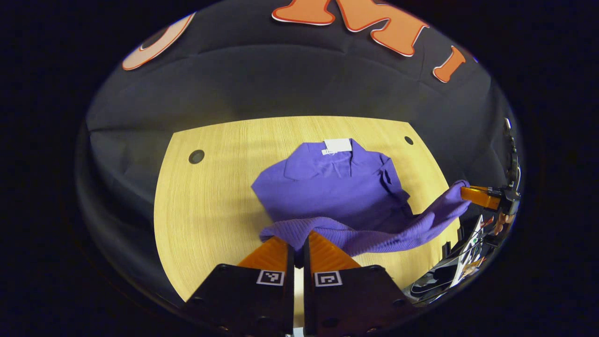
Looking through the camera, the wooden table near <210, 201> is about 33.6 centimetres away.
Along the camera's viewing axis, the purple button-up garment near <337, 187> is 40.1 centimetres out.
Of the point at <293, 217> and the point at <368, 101>, the one in front from the camera's view is the point at <293, 217>.
